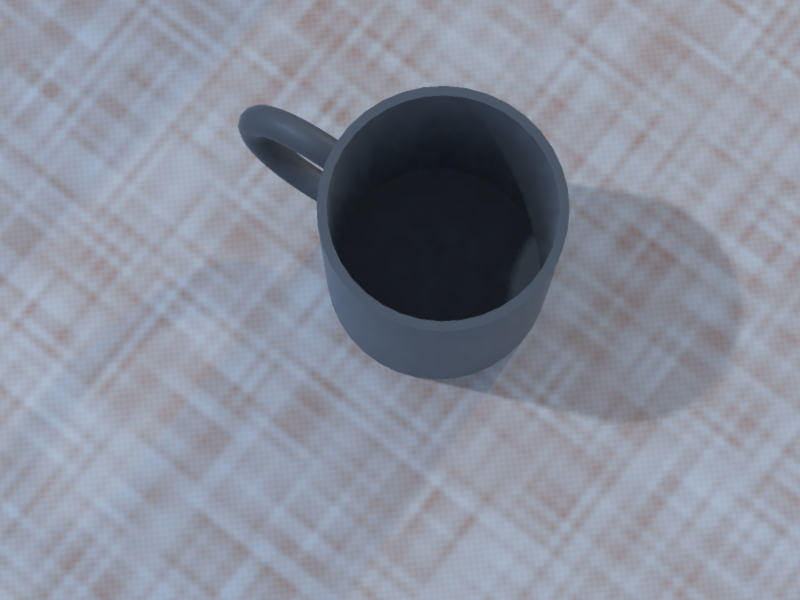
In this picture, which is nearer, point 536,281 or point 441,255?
point 536,281

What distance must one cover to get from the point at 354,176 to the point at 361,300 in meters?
0.065

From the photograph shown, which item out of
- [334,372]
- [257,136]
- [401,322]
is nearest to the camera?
[401,322]

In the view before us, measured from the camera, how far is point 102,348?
2.191 feet

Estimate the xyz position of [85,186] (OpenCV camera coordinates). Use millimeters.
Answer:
(-107, -39, 679)

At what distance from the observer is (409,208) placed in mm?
673

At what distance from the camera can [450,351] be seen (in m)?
0.615

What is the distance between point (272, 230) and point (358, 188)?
0.039m

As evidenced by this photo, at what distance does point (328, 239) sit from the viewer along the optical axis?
1.925 ft

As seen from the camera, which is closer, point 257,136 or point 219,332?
point 257,136

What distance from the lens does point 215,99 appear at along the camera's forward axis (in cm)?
68.5

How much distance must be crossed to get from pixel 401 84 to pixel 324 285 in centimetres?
7.5

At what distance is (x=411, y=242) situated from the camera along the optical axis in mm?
671

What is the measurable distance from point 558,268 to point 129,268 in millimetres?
145

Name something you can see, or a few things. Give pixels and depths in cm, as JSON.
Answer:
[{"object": "mug", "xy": [428, 222], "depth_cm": 67.2}]

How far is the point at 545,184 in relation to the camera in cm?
61.2

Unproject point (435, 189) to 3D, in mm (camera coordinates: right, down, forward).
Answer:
(12, -37, 675)

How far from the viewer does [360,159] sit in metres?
0.625
